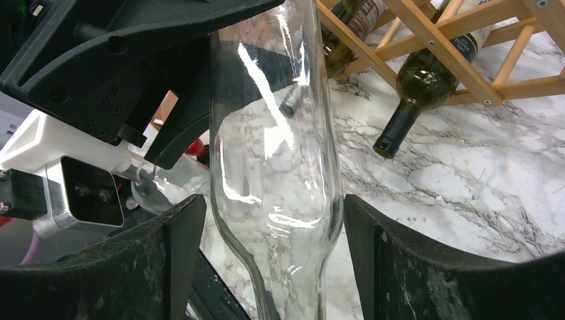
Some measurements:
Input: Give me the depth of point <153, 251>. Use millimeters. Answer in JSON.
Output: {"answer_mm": 90}
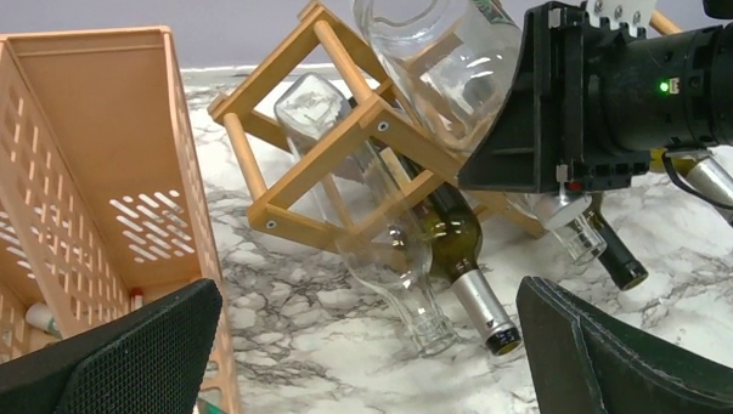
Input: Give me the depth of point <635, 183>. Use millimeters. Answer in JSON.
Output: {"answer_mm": 657}
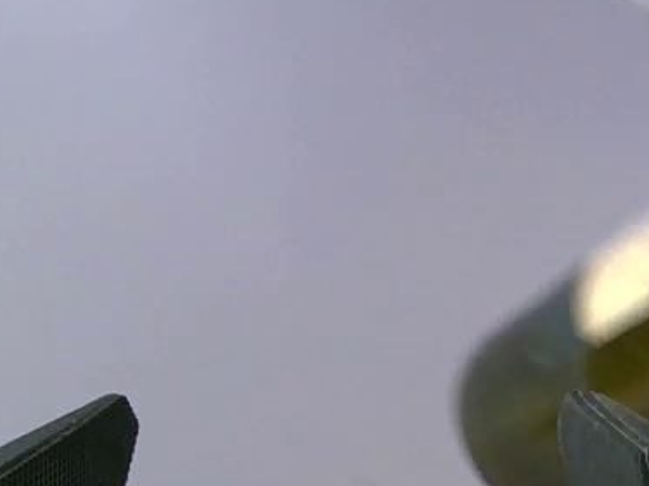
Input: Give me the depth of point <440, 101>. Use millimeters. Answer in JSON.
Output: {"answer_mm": 694}
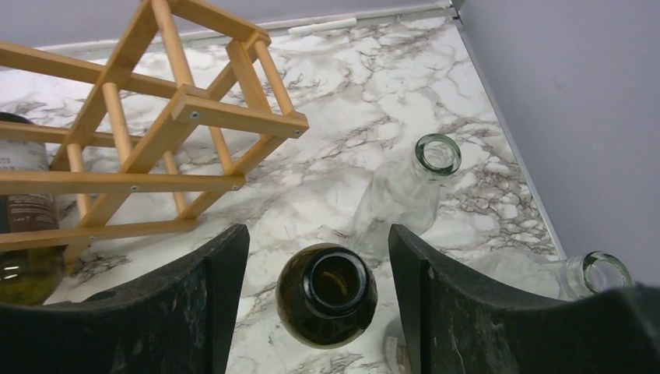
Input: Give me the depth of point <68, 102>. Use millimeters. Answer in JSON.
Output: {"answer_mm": 490}
